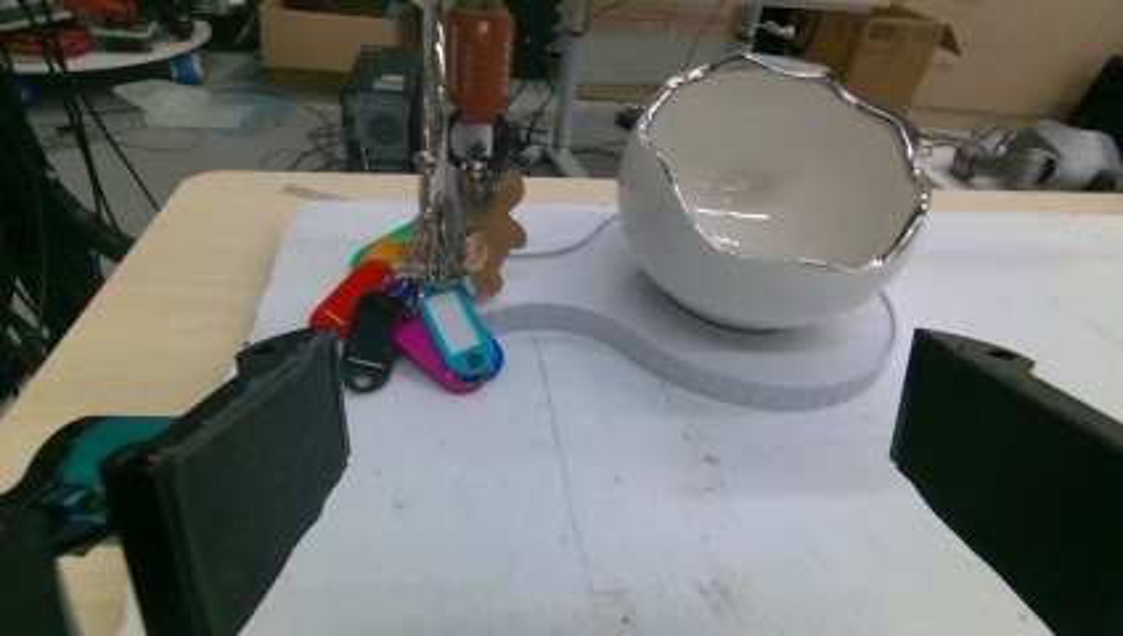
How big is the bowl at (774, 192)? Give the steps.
Real span ≈ 12.5 cm
Edge pixels: (645, 113), (887, 280)
Span in pixels = √((887 - 645)² + (280 - 113)²) = 294 px
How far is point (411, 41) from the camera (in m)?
2.220
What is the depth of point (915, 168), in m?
0.255
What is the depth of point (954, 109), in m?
2.562
